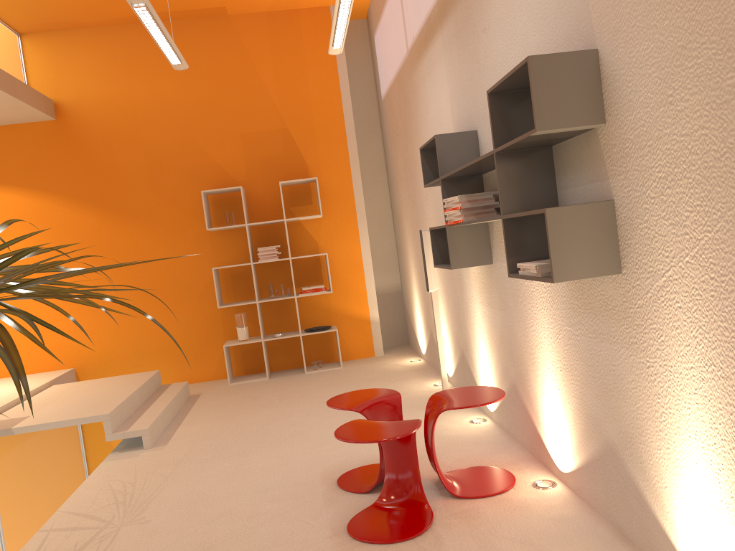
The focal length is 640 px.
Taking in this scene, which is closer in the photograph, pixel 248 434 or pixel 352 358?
pixel 248 434

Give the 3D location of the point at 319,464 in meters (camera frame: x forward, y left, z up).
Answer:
(3.80, 0.29, -1.13)

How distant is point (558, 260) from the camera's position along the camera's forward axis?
2.22m

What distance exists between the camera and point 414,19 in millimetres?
4919

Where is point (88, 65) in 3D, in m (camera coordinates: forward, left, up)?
(6.63, 2.90, 2.19)

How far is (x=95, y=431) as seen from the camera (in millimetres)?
6788

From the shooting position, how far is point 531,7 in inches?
107

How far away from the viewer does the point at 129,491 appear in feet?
12.4

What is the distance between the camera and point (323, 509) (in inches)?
124

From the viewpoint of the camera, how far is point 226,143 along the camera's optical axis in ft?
22.3

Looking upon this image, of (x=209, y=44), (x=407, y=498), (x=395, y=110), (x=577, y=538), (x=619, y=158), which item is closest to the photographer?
(x=619, y=158)

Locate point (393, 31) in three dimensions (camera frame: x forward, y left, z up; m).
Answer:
(5.82, -0.24, 2.23)

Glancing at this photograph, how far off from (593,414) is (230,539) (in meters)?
1.73

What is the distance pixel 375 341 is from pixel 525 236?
4.50m

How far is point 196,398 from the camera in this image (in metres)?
6.10

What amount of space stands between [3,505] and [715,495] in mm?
5111

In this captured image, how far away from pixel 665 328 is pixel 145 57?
20.4 ft

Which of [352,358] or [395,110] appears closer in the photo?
[395,110]

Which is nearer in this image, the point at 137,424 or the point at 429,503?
the point at 429,503

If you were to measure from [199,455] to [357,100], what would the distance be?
465 centimetres

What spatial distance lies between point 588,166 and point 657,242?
504 mm

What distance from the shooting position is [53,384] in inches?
242

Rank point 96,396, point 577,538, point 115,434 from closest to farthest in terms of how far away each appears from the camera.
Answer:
point 577,538 → point 115,434 → point 96,396
